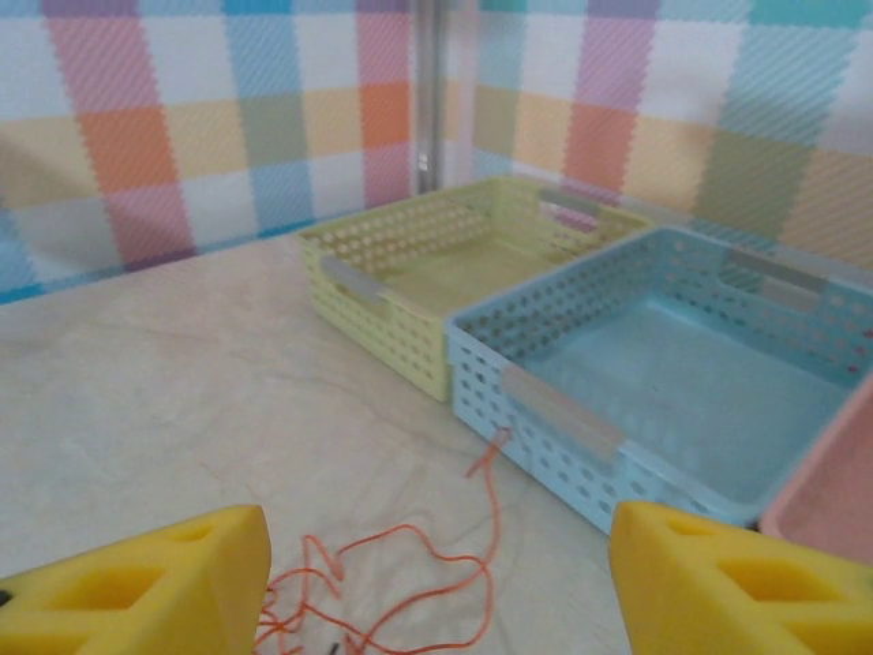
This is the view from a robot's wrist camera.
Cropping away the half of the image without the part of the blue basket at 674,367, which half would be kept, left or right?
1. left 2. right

2

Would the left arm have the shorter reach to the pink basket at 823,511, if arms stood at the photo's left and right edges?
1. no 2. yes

1

